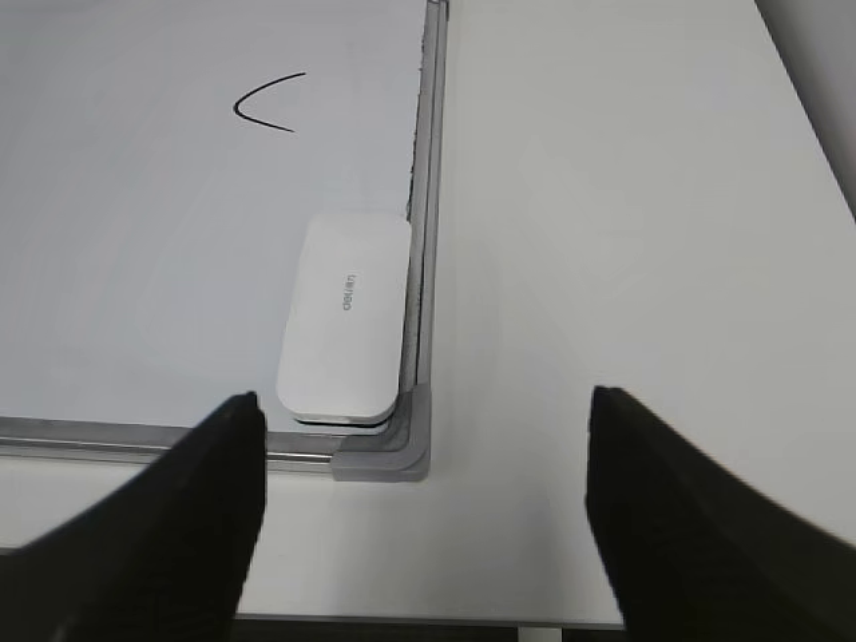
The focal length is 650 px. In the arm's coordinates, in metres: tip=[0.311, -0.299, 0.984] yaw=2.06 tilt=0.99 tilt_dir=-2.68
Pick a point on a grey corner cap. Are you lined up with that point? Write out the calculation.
Grey corner cap: pixel (388, 450)
Going straight down, the gripper lands at: (400, 598)
Gap right in the image ~ -0.006 m
Gap up in the image ~ 0.063 m
Image right, in the arm's axes = (cos(yaw), sin(yaw)) = (cos(2.06), sin(2.06)) = (-0.470, 0.883)
Image up, in the arm's axes = (-sin(yaw), cos(yaw)) = (-0.883, -0.470)
Move = gap right * image right + gap up * image up = -0.006 * (-0.470, 0.883) + 0.063 * (-0.883, -0.470) = (-0.053, -0.035) m
Target = tip + move = (0.311, -0.299) + (-0.053, -0.035) = (0.258, -0.334) m
Length of the move = sqrt((-0.053)**2 + (-0.035)**2) = 0.064 m
Lined up (within 0.02 m)? 0.064 >= 0.02, so no
